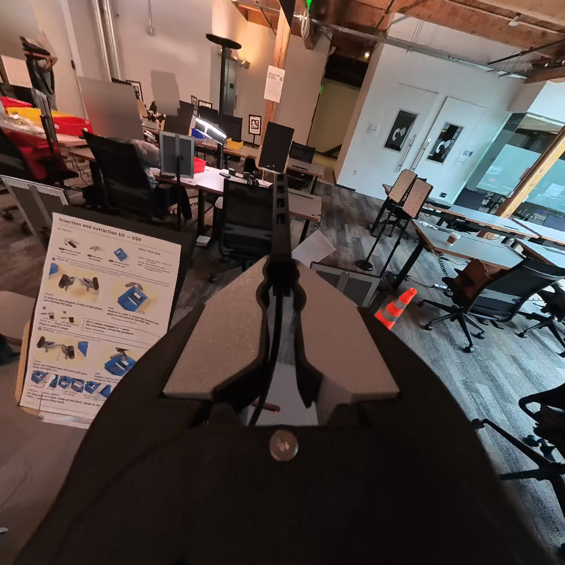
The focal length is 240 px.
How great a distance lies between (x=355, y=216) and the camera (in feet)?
16.253

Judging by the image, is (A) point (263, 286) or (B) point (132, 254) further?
(B) point (132, 254)

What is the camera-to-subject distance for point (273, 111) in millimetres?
4240

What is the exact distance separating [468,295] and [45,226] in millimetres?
2901

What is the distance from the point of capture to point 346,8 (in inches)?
180.83

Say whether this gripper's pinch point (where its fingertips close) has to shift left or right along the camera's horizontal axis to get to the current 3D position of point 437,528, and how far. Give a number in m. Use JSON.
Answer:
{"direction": "right", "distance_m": 0.026}

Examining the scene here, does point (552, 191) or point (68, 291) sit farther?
point (552, 191)

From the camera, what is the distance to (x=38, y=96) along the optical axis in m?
1.730

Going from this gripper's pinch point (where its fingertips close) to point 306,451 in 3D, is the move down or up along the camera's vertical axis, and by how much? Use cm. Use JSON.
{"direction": "down", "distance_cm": 4.9}

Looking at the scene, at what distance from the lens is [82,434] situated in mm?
587

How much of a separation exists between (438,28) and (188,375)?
716.2cm

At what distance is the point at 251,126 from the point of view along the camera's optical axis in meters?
4.448

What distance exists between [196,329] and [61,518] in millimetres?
49

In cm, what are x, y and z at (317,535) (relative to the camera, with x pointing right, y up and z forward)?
(0.6, -4.1, 3.9)

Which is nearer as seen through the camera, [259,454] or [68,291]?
[259,454]

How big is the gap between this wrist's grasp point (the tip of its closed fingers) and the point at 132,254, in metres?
0.481

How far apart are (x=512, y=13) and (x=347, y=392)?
6765mm

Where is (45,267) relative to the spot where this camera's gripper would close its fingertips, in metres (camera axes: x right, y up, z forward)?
(-0.507, 0.017, 0.355)

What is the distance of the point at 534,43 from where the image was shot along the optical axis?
417.4cm

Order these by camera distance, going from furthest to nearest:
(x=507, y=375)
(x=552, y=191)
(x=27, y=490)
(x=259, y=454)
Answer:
(x=552, y=191) > (x=507, y=375) > (x=27, y=490) > (x=259, y=454)

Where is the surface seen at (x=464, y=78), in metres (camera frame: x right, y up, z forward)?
(3.817, 4.267, 4.963)

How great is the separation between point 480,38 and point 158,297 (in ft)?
23.740

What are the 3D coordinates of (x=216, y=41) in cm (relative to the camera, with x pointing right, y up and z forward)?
(-75.7, 277.5, 272.8)

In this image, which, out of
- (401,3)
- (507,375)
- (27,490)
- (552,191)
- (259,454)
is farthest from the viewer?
(552,191)

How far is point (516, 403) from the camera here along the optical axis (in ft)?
6.385

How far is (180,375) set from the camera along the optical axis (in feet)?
0.223

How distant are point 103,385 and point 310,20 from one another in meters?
6.741
